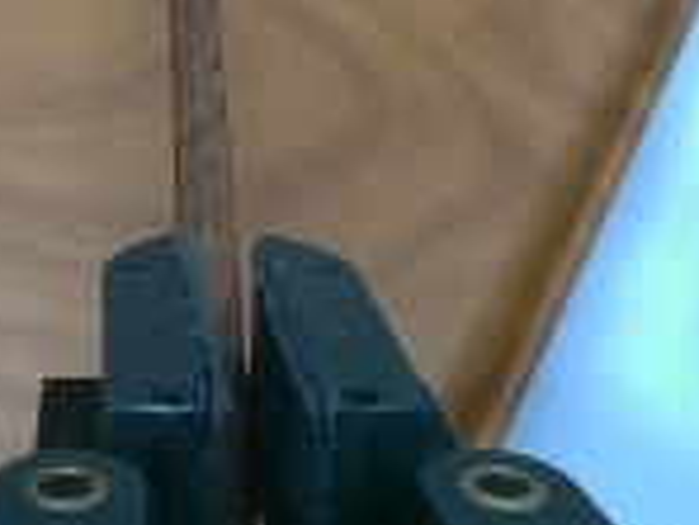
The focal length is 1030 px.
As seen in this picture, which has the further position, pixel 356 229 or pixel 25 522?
pixel 356 229

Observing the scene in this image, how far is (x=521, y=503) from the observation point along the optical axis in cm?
7.3

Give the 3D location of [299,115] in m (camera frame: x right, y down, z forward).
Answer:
(-0.009, -0.024, 0.169)

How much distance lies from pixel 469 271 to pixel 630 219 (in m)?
0.029

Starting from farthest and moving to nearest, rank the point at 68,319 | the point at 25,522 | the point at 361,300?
1. the point at 68,319
2. the point at 361,300
3. the point at 25,522

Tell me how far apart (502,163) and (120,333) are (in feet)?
0.316

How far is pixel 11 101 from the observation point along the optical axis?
6.42 inches

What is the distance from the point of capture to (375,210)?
0.532 feet

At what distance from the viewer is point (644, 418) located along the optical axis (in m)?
0.153

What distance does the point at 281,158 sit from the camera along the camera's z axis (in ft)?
0.539

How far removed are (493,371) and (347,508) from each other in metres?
0.070

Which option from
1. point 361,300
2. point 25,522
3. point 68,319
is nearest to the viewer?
point 25,522

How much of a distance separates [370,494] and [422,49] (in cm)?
11.4

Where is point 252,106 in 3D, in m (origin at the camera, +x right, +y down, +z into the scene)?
(-0.016, -0.026, 0.169)

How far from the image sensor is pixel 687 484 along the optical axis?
0.148 meters

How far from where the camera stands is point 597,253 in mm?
167

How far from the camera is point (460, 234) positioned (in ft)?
0.531

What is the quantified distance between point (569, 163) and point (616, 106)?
1.3 cm

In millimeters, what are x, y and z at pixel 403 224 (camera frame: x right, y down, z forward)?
(7, -6, 161)

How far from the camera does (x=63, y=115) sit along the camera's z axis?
0.163 m

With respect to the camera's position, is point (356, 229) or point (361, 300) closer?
point (361, 300)

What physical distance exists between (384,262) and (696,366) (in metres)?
0.046
